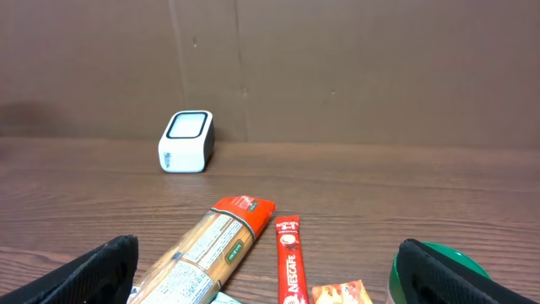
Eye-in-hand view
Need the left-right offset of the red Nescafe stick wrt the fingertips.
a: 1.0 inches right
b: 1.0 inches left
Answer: a
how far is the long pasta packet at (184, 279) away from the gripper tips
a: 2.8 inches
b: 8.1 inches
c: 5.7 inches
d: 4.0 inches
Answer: b
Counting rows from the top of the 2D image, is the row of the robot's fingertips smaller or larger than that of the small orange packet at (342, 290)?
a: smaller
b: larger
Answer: a
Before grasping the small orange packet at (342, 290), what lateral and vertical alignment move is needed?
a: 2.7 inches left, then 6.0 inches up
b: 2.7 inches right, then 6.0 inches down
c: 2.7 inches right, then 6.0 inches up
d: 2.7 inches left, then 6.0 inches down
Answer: b
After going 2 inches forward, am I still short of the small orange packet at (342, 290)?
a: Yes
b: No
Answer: a
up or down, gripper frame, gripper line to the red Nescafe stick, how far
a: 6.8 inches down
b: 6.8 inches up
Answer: a
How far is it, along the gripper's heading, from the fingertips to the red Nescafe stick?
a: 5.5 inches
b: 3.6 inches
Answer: a
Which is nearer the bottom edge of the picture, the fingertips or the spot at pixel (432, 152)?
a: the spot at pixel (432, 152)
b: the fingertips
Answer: b
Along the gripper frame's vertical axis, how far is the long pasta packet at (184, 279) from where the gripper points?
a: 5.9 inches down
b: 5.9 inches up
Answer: a
